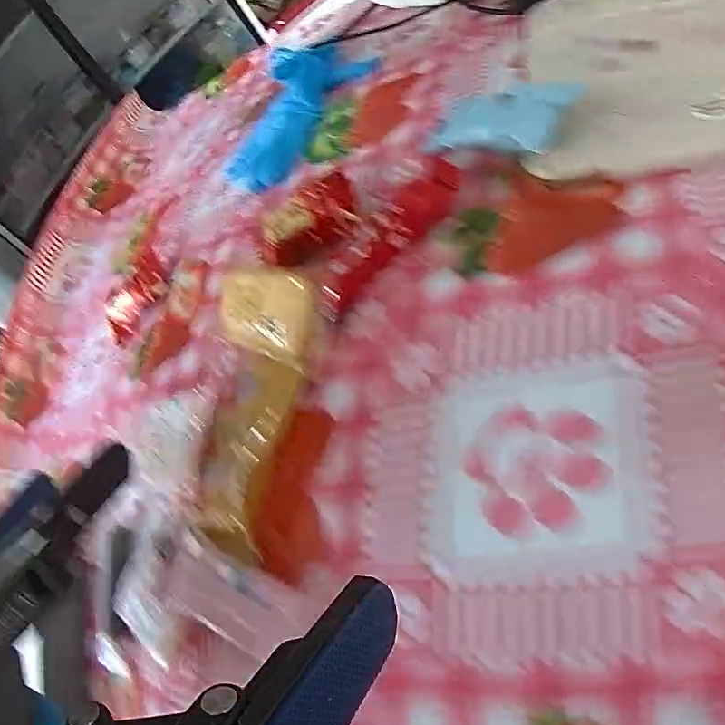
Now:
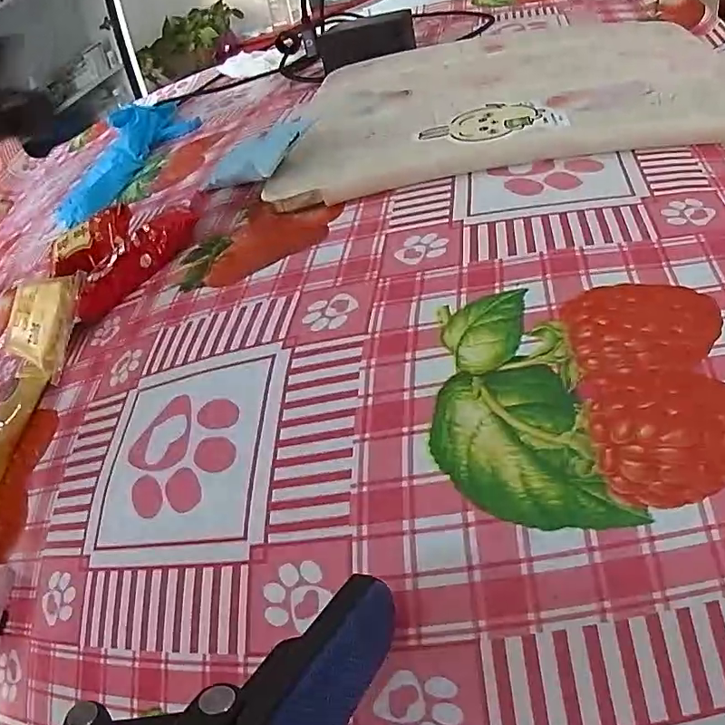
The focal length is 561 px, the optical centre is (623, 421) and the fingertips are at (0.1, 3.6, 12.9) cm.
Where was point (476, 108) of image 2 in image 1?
out of view
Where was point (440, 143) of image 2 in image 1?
out of view
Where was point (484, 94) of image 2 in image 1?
out of view
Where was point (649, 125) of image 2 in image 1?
out of view
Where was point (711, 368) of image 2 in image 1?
out of view
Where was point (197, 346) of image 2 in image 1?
[511, 347]
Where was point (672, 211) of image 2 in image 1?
out of view
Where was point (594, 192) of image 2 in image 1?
out of view
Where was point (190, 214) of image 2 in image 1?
[435, 185]
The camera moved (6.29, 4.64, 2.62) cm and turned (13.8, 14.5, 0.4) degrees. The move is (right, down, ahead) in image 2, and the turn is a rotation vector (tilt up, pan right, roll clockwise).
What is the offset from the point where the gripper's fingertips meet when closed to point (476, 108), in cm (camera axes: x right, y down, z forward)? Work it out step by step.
Same point in image 1: out of view, so can't triangulate
Depth by eye ≈ 22.8 cm
Right of the camera ≈ -6.9 cm
Down from the camera ≈ -14.8 cm
From the fingertips = (right, down, depth) − fingertips = (-6.9, -14.8, 22.8) − (0.1, 3.6, 12.9) = (-7.0, -18.4, 9.9) cm
Between the fingers? no
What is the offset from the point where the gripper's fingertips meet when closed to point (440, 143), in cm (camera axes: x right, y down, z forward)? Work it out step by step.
Same point in image 1: out of view, so can't triangulate
Depth by eye ≈ 20.7 cm
Right of the camera ≈ -7.7 cm
Down from the camera ≈ -11.7 cm
From the fingertips = (right, down, depth) − fingertips = (-7.7, -11.7, 20.7) − (0.1, 3.6, 12.9) = (-7.8, -15.3, 7.8) cm
Between the fingers? no
